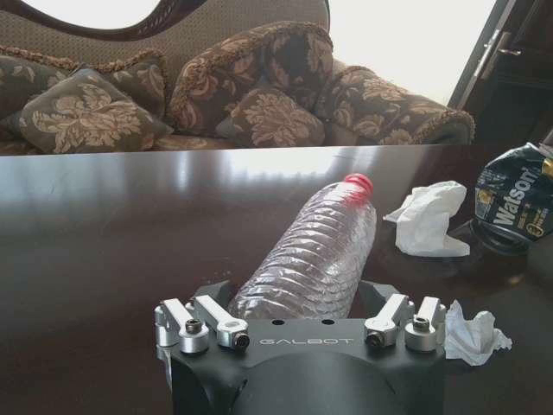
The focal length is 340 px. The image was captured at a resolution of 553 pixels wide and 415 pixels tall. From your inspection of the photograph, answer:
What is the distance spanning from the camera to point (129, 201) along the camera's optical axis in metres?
0.307

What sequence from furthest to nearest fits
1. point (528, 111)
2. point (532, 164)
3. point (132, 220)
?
1. point (528, 111)
2. point (532, 164)
3. point (132, 220)

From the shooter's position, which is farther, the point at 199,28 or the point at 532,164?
the point at 199,28

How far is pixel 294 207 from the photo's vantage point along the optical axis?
35.0cm

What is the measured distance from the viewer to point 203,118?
1.296m

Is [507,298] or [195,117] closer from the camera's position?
[507,298]

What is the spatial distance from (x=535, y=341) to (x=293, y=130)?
1.120 meters

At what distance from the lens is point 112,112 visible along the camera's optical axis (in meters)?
1.063

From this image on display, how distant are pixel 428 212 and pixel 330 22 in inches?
66.27

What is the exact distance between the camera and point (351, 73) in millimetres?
1469

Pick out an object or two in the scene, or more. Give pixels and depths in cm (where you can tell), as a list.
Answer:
- bottle [314,251]
- can [514,203]: 36.6 cm
- paper [430,221]: 30.7 cm

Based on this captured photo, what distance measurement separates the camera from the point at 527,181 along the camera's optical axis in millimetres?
355

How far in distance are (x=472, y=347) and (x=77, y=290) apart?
26.4cm

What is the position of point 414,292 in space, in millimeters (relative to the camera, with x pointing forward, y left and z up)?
(275, -111, -66)

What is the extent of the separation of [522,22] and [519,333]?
6.684 ft

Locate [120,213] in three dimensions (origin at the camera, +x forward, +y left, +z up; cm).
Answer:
(29.2, 13.5, -0.2)

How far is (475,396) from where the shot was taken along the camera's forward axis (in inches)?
8.29

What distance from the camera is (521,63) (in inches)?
71.71
